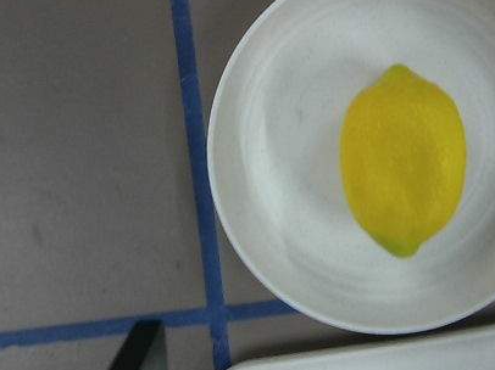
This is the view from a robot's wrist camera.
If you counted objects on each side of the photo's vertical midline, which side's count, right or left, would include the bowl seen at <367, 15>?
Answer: right
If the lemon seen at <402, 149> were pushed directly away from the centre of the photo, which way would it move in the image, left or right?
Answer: right
